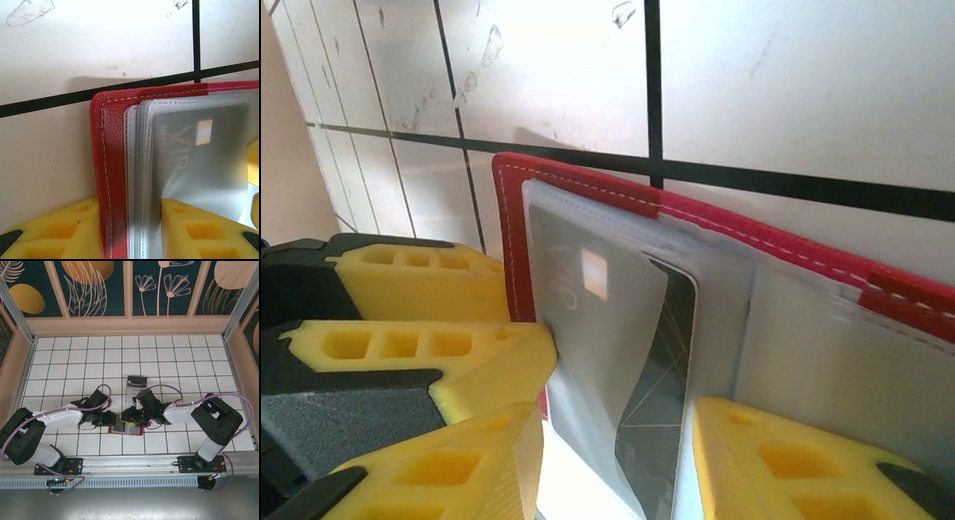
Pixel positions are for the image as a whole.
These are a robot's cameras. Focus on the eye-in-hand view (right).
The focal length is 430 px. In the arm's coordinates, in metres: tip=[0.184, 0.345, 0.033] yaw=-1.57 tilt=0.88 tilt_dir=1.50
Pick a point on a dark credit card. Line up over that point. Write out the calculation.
Dark credit card: at (667, 369)
Where the gripper would land: (655, 398)
Gap right in the image: about 0.003 m
Gap up in the image: about 0.010 m
Image right, in the arm's axes = (cos(yaw), sin(yaw)) = (cos(-1.57), sin(-1.57)) = (0.001, -1.000)
Image up, in the arm's axes = (-sin(yaw), cos(yaw)) = (1.000, 0.001)
Move = gap right * image right + gap up * image up = 0.003 * (0.001, -1.000) + 0.010 * (1.000, 0.001) = (0.010, -0.003) m
New position = tip + move = (0.184, 0.345) + (0.010, -0.003) = (0.194, 0.342) m
Length of the move = sqrt(0.010^2 + (-0.003)^2) = 0.010 m
Already lined up (within 0.02 m)? 0.010 < 0.02, so yes
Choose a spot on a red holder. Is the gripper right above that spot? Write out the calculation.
Red holder: at (586, 186)
Where the gripper would land: (655, 398)
Gap right in the image: about -0.026 m
Gap up in the image: about 0.045 m
Image right, in the arm's axes = (cos(yaw), sin(yaw)) = (cos(-1.57), sin(-1.57)) = (0.001, -1.000)
Image up, in the arm's axes = (-sin(yaw), cos(yaw)) = (1.000, 0.001)
Move = gap right * image right + gap up * image up = -0.026 * (0.001, -1.000) + 0.045 * (1.000, 0.001) = (0.045, 0.026) m
New position = tip + move = (0.184, 0.345) + (0.045, 0.026) = (0.229, 0.371) m
Length of the move = sqrt(0.045^2 + 0.026^2) = 0.052 m
Lined up (within 0.02 m)? 0.052 >= 0.02, so no
